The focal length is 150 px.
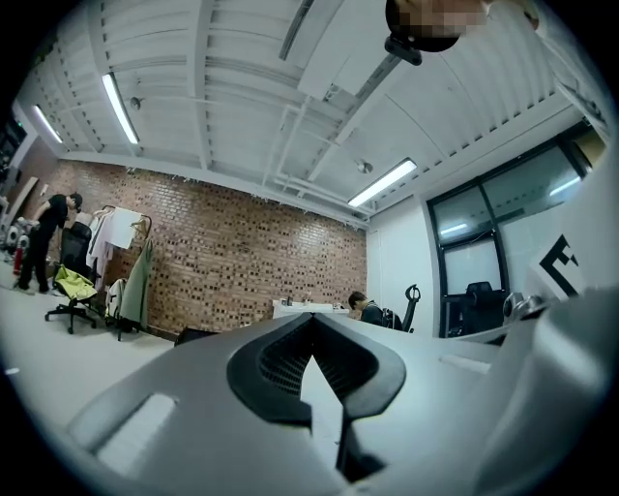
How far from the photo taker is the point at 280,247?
2.272m

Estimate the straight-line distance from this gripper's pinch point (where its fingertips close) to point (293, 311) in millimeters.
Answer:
1750

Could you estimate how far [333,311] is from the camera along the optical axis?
183.1cm

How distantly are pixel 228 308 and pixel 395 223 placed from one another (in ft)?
9.995

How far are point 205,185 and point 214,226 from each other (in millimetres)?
752

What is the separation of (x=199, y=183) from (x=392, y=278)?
360.3 cm

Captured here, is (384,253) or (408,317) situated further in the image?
(384,253)

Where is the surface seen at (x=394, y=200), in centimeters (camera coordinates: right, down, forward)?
(153.3, -83.3, 242.3)

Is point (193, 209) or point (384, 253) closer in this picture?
point (193, 209)

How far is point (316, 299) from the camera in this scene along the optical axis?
230.4cm

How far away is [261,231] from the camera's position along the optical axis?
7.234 ft

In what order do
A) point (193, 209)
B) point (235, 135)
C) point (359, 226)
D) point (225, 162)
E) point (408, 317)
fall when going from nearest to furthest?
point (408, 317) < point (235, 135) < point (193, 209) < point (225, 162) < point (359, 226)

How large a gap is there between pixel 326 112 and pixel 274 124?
66.4cm

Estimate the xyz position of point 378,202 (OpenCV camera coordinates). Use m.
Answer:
(1.379, -0.862, 2.766)

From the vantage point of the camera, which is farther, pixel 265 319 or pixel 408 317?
pixel 265 319

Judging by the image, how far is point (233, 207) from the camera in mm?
2095

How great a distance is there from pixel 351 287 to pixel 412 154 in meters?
2.419

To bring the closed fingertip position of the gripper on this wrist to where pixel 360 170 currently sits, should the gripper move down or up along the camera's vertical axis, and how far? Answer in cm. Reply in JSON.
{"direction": "up", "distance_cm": 101.2}

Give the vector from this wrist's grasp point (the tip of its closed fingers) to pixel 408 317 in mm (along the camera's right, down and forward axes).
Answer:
(894, 617, 1011)

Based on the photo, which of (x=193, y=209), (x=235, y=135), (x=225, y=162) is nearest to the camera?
(x=235, y=135)

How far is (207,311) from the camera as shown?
5.298ft

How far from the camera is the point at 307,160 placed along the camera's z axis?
6.694ft

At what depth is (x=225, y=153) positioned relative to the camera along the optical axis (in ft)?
6.328

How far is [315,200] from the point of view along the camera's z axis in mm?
2774

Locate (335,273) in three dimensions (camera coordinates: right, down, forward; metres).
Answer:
(0.430, 0.518, 2.575)

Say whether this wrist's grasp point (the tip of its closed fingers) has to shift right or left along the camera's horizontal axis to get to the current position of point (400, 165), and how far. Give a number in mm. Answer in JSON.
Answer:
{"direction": "right", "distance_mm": 1041}

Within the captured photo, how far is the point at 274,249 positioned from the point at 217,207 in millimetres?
1115
